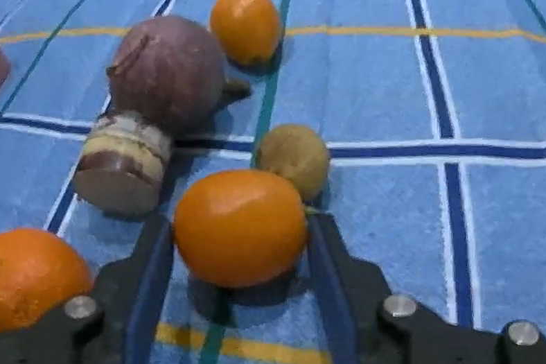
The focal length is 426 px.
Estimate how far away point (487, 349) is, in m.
0.064
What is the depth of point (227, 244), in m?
0.110
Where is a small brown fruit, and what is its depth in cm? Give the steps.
Location: (295, 162)
Endpoints: (264, 134), (327, 179)
Size in the image = sqrt((327 - 264)^2 + (179 - 134)^2) = 77 px
True size: about 2.7 cm
Distance = focal length * true size / size in the image = 426 * 2.7 / 77 = 14.9 cm
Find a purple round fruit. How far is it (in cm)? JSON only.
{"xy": [171, 72], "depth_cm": 15.3}
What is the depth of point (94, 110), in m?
0.205
